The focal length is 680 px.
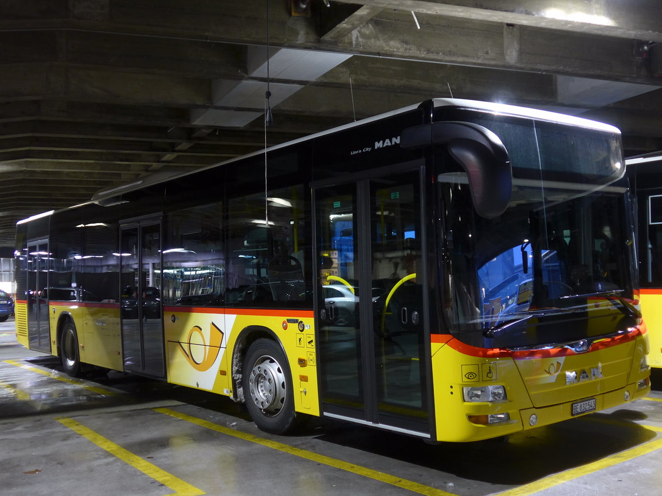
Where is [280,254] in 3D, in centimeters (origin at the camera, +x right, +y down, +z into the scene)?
(-53, 7, 730)

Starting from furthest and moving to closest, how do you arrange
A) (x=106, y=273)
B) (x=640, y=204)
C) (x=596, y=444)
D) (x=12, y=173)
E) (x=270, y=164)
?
(x=12, y=173) > (x=106, y=273) > (x=640, y=204) > (x=270, y=164) > (x=596, y=444)

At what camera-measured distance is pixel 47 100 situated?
11936 millimetres

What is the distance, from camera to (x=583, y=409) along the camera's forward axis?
579 cm

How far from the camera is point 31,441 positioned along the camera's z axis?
772 cm

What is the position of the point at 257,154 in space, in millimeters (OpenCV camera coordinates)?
(-841, -1076, 7902)

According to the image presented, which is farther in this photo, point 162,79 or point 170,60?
point 162,79

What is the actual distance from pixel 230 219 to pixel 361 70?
4.01 m

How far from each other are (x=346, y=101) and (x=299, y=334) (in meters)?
6.80

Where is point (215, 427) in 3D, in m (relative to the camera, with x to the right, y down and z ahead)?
(-1.36, 2.12, 8.09)

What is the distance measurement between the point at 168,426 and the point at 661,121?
40.7 ft

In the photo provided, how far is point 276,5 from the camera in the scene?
28.2 ft

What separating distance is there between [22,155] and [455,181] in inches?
525

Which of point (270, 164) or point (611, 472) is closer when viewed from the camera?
point (611, 472)

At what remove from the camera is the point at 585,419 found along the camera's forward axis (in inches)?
299

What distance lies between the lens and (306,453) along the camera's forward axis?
6.70 meters

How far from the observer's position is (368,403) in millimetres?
6135

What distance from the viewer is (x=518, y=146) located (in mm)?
5747

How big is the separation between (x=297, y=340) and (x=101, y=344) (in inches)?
228

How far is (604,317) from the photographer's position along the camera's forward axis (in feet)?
20.1

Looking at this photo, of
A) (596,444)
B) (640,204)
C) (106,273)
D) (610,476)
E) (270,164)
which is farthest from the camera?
(106,273)

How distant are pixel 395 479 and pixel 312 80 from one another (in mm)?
6579
